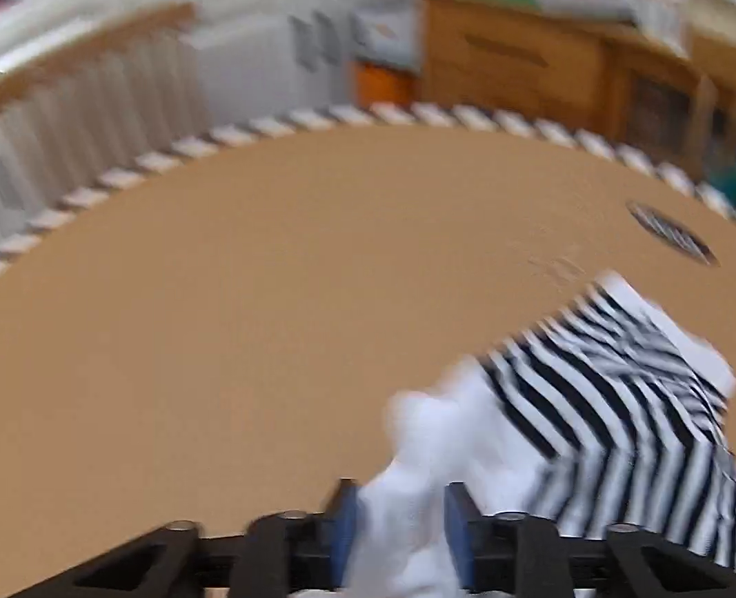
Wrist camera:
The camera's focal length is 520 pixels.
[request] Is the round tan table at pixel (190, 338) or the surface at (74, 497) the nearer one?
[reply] Between the round tan table at pixel (190, 338) and the surface at (74, 497), the one closer to the camera is the surface at (74, 497).
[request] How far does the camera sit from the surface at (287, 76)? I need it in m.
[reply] From the viewpoint of this photo, the surface at (287, 76) is 1.240 m away.
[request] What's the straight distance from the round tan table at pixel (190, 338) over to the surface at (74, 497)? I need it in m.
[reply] The distance separating the round tan table at pixel (190, 338) and the surface at (74, 497) is roughly 0.130 m.
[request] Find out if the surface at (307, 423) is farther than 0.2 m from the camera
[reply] Yes
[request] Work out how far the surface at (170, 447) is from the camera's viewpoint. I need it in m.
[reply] The surface at (170, 447) sits 0.269 m from the camera.
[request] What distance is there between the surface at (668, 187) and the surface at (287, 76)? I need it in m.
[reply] The estimated distance from the surface at (287, 76) to the surface at (668, 187) is 1.060 m.
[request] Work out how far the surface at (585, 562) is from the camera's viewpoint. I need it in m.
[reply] The range from the camera to the surface at (585, 562) is 0.081 m.
